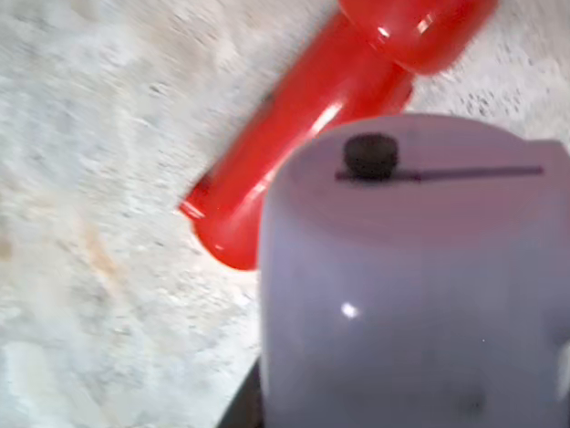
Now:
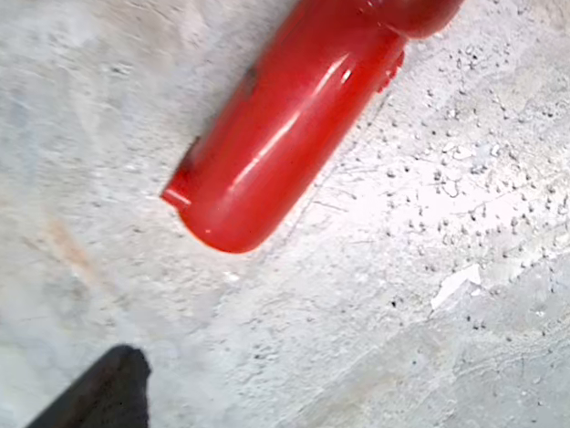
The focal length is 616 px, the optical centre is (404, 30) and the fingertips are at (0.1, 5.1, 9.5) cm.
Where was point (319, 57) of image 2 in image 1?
[327, 87]
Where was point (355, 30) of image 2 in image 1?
[362, 63]
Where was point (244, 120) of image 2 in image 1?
[258, 142]
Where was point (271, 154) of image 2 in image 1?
[277, 177]
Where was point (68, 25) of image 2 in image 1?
[118, 44]
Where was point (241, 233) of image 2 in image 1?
[246, 251]
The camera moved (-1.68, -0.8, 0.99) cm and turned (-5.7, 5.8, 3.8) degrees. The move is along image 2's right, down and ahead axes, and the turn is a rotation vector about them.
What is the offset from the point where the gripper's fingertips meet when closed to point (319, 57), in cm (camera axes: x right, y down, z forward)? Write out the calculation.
Same point in image 1: (327, 87)
Lens distortion: small
Corrected for the turn = (327, 87) rotated by (5.7, -5.8, -3.8) degrees = (265, 33)
Parallax in x = 265 - 319 = -54 px
Pixels from centre = 265 - 404 = -139 px
Depth = (focal length × move right - pixels from centre × move ahead) / parallax = (616 × (-1.68) - (-139) × 0.99) / (-54) = (-1034.88 - (-137.61)) / (-54) = -897.27 / (-54) = 16.6 cm
Right of the camera = (x - centre x) × depth / focal length = (319 - 404) × 16.6 / 616 = -2.3 cm
Down from the camera = (y - centre y) × depth / focal length = (57 - 30) × 16.6 / 616 = 0.7 cm
From the fingertips = (right, down, depth) - fingertips = (-2.3, 0.7, 16.6) - (0.1, 5.1, 9.5) = (-2.4, -4.4, 7.1) cm
Would closing now pinch that exact spot? no
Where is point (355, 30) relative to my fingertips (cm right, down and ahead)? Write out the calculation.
Same point in image 1: (362, 63)
Lens distortion: small
Corrected for the turn = (362, 63) rotated by (5.7, -5.8, -3.8) degrees = (299, 7)
Parallax in x = 299 - 355 = -56 px
Pixels from centre = 299 - 404 = -105 px
Depth = (focal length × move right - pixels from centre × move ahead) / parallax = (616 × (-1.68) - (-105) × 0.99) / (-56) = (-1034.88 - (-103.95)) / (-56) = -930.93 / (-56) = 16.6 cm
Right of the camera = (x - centre x) × depth / focal length = (355 - 404) × 16.6 / 616 = -1.3 cm
Down from the camera = (y - centre y) × depth / focal length = (30 - 30) × 16.6 / 616 = 0.0 cm
From the fingertips = (right, down, depth) - fingertips = (-1.3, 0.0, 16.6) - (0.1, 5.1, 9.5) = (-1.4, -5.1, 7.1) cm
Would closing now pinch that exact spot? no
